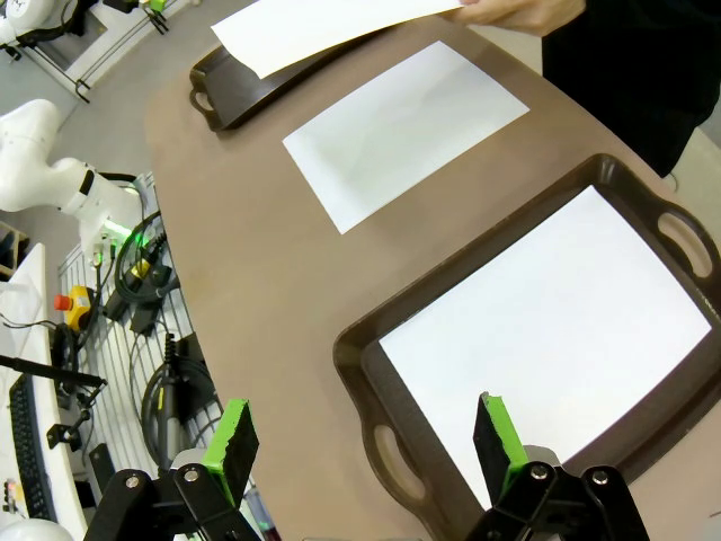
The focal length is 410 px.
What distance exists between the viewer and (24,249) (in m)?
2.65

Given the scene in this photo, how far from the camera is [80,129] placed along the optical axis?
10.090 ft

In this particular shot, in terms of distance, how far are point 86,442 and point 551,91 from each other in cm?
111.4

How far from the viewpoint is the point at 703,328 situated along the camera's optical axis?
1.025 ft

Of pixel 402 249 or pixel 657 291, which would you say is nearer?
pixel 657 291

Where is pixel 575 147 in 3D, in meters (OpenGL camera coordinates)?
(0.261, 0.166, -0.434)

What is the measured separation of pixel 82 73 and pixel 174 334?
14.481ft

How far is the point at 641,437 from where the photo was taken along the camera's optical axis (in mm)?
305

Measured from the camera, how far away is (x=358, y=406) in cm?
39.1

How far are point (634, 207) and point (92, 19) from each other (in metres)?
4.69

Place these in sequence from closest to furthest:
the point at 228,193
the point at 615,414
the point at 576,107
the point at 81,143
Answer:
the point at 615,414
the point at 576,107
the point at 228,193
the point at 81,143

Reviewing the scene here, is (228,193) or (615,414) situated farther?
(228,193)

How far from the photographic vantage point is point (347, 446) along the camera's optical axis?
41.1cm

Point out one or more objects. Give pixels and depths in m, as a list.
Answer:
- sheet (402,129): 0.526 m

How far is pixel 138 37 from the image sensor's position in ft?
10.71

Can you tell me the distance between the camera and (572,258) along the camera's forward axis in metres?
0.39

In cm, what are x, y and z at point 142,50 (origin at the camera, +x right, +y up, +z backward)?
(-220.5, 232.7, -319.1)

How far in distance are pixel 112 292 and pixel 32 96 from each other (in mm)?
4147
